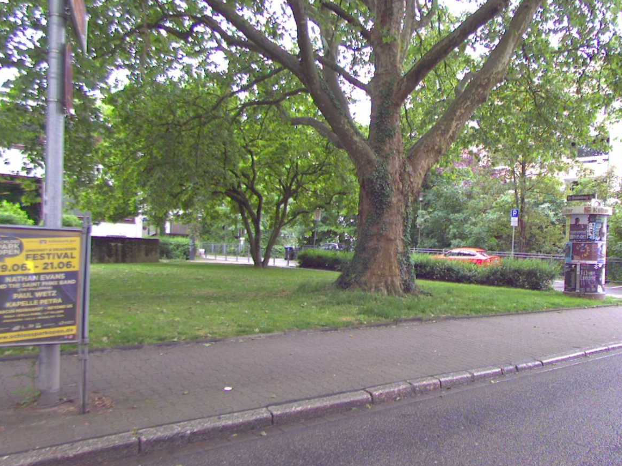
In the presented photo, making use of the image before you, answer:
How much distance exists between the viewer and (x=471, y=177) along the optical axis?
118ft

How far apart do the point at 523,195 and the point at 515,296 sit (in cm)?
1987

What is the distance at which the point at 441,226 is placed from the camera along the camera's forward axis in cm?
3476

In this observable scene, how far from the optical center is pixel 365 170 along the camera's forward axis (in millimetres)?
11875

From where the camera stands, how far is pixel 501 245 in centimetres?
3412

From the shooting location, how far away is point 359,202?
40.9ft

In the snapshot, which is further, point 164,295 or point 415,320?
point 164,295

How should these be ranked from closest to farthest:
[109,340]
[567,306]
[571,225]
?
1. [109,340]
2. [567,306]
3. [571,225]

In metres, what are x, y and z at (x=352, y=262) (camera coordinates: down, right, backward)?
(0.66, 0.98, -12.41)

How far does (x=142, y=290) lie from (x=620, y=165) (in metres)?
39.2

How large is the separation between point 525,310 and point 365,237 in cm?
410

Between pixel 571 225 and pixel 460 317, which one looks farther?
pixel 571 225

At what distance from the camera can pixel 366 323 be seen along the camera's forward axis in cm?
931

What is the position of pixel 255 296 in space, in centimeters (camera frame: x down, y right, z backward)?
(136, -120, -1191)

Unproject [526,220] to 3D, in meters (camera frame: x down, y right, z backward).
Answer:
(-0.72, 13.12, -31.40)

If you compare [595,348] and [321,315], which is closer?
[595,348]

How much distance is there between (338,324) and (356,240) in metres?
3.68

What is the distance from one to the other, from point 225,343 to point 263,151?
18714mm

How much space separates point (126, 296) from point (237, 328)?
4.92 metres

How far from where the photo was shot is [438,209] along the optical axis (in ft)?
114

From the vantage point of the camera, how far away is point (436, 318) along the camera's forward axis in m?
10.3

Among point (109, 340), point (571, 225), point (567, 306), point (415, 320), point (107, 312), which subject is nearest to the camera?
point (109, 340)

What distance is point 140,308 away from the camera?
981 cm
